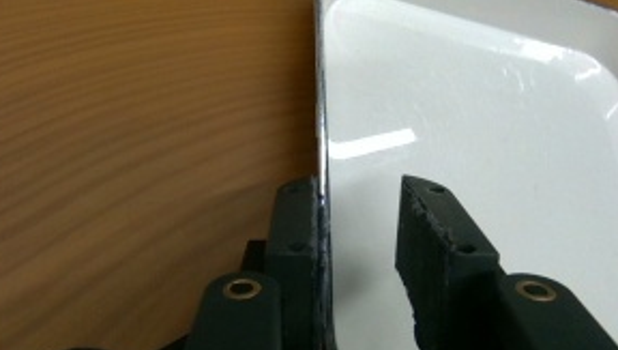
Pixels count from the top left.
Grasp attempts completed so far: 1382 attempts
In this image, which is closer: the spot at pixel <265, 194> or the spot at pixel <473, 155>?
The spot at pixel <265, 194>

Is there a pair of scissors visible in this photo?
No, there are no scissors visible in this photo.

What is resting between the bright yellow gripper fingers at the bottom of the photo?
The gripper fingers are black rather than bright yellow, and the rim of a white, tray-like object is between them.

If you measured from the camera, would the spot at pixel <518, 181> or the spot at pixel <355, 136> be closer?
The spot at pixel <355, 136>

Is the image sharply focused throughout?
The image is not sharply focused throughout, as it appears somewhat soft and blurry.

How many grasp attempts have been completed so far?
1382 attempts

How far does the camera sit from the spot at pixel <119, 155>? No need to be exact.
About 117mm

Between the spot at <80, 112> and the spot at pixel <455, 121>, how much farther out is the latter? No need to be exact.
About 41mm

